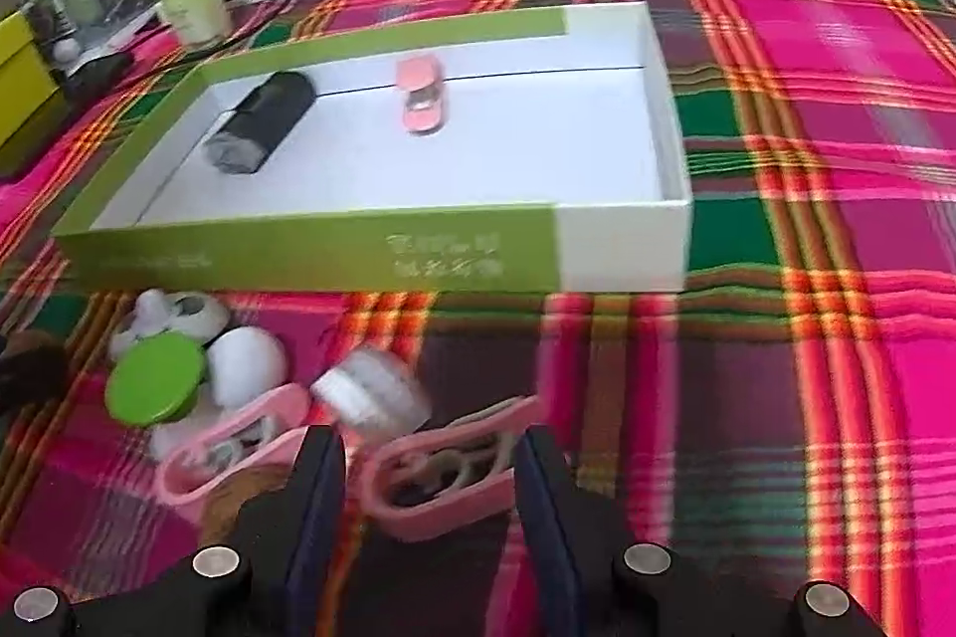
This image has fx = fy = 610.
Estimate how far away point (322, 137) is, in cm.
28.6
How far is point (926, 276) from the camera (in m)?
0.151
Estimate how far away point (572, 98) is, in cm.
26.1
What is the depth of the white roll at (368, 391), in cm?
15.7
